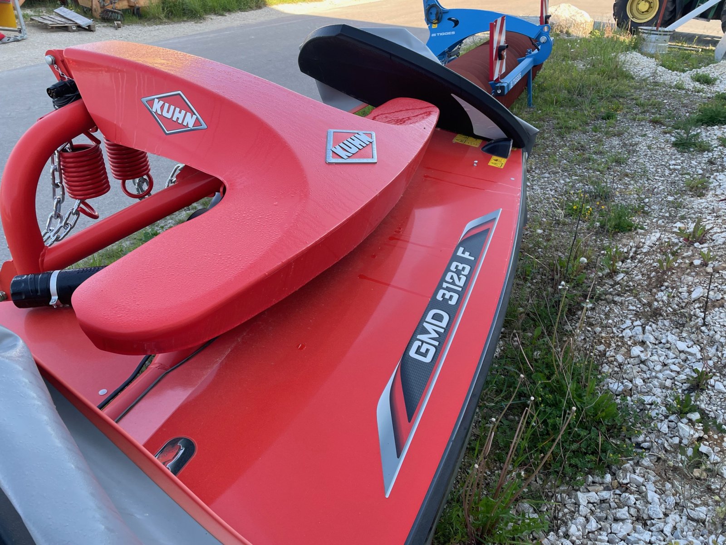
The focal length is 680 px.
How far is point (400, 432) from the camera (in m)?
1.327
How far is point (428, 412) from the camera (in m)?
1.364
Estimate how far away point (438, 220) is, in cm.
183.1
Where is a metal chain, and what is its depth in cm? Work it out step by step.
Pixel: (56, 215)
Edges: (59, 147), (60, 240)
Apparent size = sqrt((60 - 59)^2 + (240 - 147)^2) = 93 px
True size ≈ 25.3 cm
Depth = focal length * true size / apparent size = 680 * 25.3 / 93 = 185.0 cm
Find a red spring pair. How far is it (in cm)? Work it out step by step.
Pixel: (94, 170)
Edges: (62, 174), (149, 166)
Apparent size = sqrt((149 - 62)^2 + (174 - 166)^2) = 87 px
True size ≈ 24.0 cm
Depth = focal length * true size / apparent size = 680 * 24.0 / 87 = 187.6 cm
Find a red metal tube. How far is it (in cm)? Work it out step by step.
Pixel: (129, 220)
Edges: (17, 273), (218, 179)
Apparent size = sqrt((218 - 17)^2 + (273 - 179)^2) = 222 px
True size ≈ 59.2 cm
Depth = focal length * true size / apparent size = 680 * 59.2 / 222 = 181.3 cm
